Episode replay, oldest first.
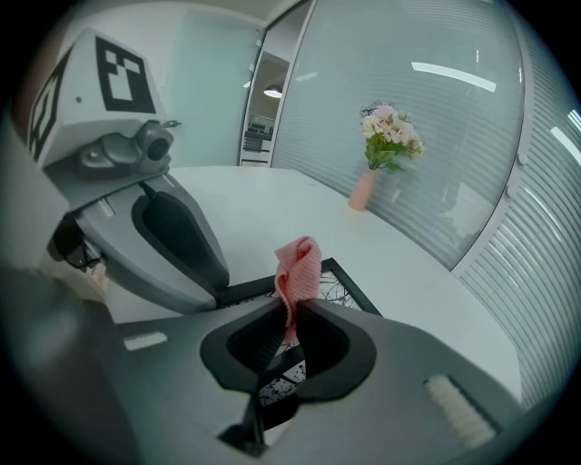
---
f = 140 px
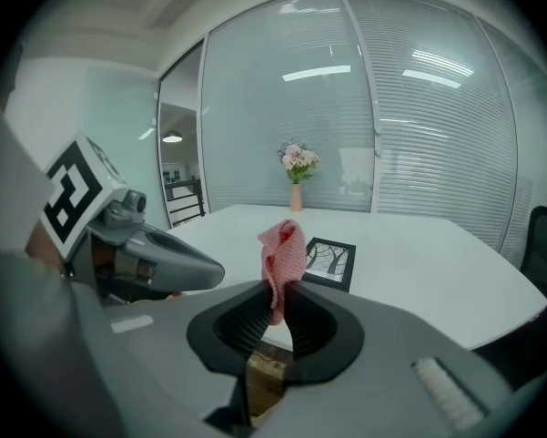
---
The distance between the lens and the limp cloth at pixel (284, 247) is 10.8 cm.
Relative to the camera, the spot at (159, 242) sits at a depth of 13.0 cm.
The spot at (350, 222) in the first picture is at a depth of 31.6 cm.
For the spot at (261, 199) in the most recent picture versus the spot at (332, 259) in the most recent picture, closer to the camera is the spot at (332, 259) in the most recent picture.
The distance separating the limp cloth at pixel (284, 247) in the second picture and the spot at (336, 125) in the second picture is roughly 66.1 cm.
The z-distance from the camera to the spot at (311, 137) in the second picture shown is 57.8 cm.
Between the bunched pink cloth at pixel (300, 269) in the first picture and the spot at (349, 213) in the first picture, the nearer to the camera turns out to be the bunched pink cloth at pixel (300, 269) in the first picture.
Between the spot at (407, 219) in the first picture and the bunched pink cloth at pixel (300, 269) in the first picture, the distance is 44.0 cm.
